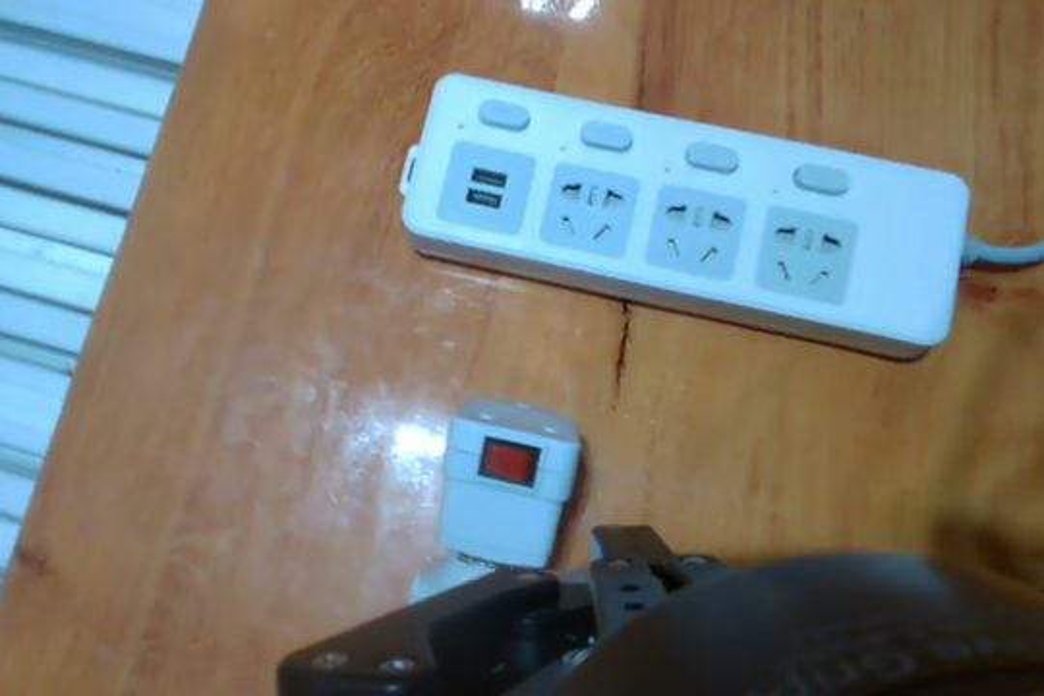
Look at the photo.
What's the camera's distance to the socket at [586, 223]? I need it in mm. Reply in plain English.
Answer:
The range from the camera to the socket at [586, 223] is 343 mm.
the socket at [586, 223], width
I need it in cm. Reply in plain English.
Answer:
The width across the socket at [586, 223] works out to 3.3 cm.
